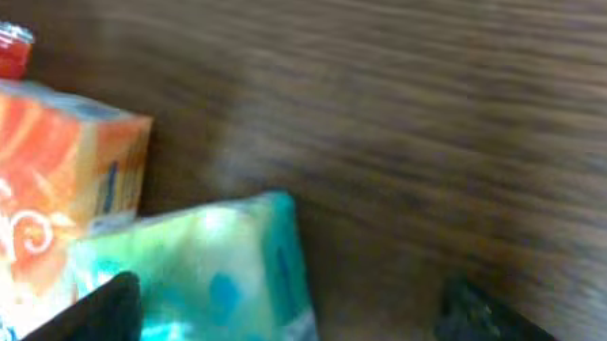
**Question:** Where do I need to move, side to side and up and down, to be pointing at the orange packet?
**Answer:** 0.060 metres left; 0.023 metres up

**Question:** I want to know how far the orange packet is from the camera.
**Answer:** 0.109 metres

